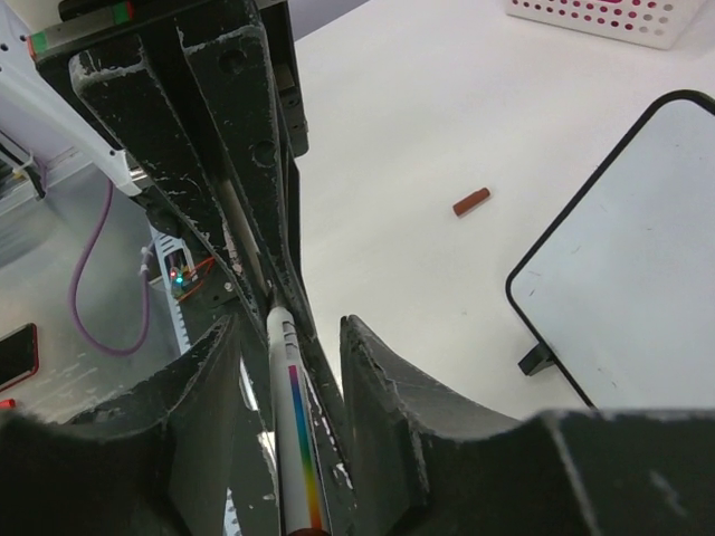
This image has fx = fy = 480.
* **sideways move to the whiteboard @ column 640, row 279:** Right by 239 mm.
